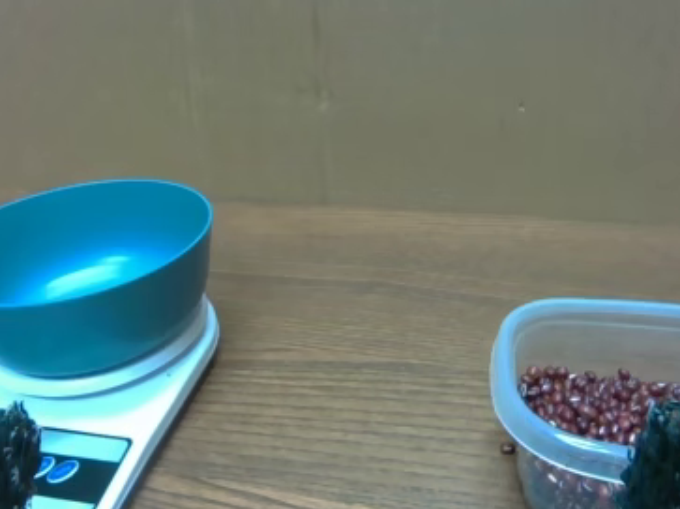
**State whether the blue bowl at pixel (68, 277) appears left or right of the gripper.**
Left

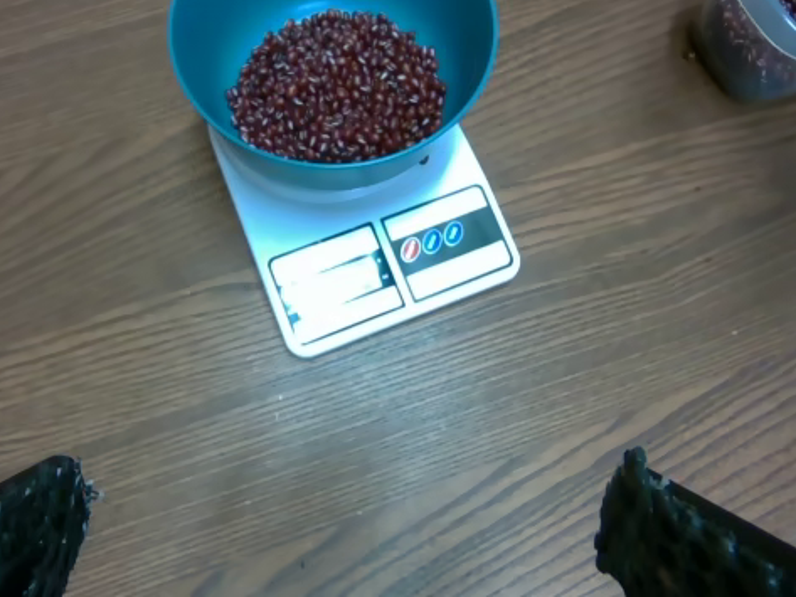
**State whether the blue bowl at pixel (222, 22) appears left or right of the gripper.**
Left

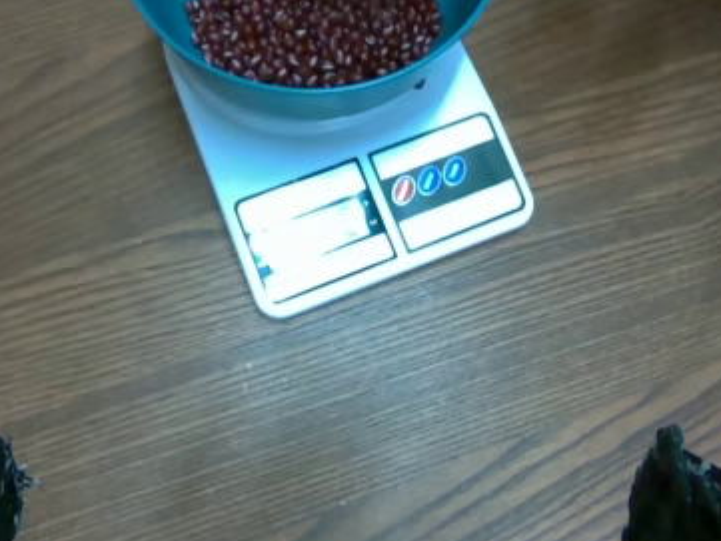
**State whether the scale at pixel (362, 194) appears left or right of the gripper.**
Right

